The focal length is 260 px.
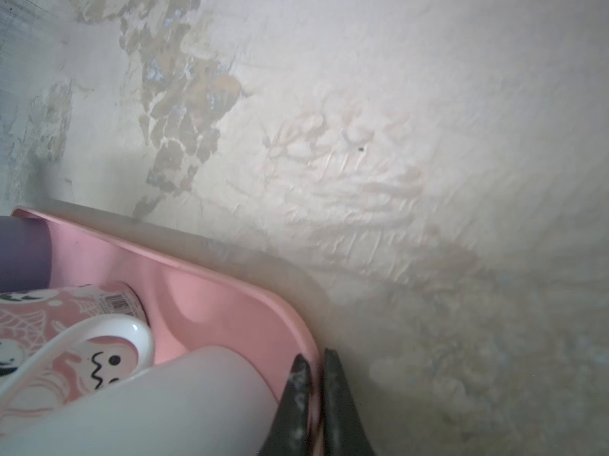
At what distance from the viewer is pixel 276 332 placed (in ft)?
0.353

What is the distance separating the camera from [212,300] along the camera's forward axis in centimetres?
13.0

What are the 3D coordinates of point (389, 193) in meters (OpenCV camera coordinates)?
(0.031, -0.012, 0.091)

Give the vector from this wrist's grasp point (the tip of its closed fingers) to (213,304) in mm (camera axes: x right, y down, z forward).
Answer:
(-48, -14, 35)

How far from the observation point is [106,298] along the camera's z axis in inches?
6.16

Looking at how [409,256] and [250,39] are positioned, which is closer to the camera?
[409,256]

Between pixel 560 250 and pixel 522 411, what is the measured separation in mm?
43

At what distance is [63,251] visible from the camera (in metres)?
0.229

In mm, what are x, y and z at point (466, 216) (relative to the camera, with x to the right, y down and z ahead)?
(51, -3, 78)

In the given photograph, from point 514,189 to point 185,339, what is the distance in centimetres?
15.8

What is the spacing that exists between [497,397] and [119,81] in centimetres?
28.5

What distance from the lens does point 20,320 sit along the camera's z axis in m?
0.124

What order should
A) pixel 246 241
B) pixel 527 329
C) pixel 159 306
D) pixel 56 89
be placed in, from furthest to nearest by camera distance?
1. pixel 56 89
2. pixel 159 306
3. pixel 246 241
4. pixel 527 329

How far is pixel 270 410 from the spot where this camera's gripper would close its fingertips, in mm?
28

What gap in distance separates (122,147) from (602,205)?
25.5 cm

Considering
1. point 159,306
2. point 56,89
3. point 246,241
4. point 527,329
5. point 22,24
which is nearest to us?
point 527,329

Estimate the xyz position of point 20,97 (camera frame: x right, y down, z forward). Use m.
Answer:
(-0.368, -0.160, 0.348)

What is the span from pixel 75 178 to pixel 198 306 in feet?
0.649

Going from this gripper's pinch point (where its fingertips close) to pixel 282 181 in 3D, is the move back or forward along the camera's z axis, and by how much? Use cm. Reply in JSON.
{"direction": "forward", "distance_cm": 2.1}

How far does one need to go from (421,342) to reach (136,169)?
19.9 cm

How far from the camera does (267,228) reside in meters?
0.119

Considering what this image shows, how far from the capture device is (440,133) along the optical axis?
83 mm

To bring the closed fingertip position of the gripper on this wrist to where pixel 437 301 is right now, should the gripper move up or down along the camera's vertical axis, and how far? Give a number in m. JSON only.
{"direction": "up", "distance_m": 0.027}

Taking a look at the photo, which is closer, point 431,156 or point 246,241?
point 431,156

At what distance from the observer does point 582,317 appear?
2.49 inches

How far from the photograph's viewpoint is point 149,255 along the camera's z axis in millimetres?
152

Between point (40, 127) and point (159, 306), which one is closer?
point (159, 306)
